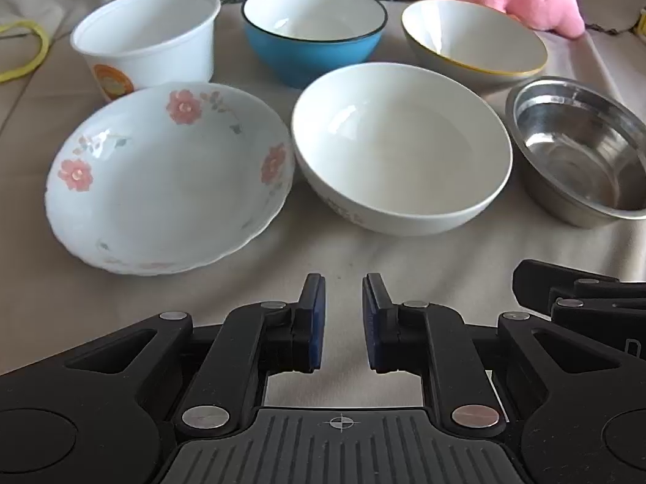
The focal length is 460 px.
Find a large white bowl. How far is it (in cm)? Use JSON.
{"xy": [400, 150], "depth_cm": 38.6}
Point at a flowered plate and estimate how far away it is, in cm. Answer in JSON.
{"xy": [167, 180], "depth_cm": 34.2}
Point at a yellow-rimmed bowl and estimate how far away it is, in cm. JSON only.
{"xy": [473, 43], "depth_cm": 48.4}
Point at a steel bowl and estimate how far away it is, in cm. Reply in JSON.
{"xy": [590, 153], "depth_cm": 41.0}
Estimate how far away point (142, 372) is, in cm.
6.8
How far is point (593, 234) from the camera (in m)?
0.350
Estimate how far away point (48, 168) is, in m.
0.356
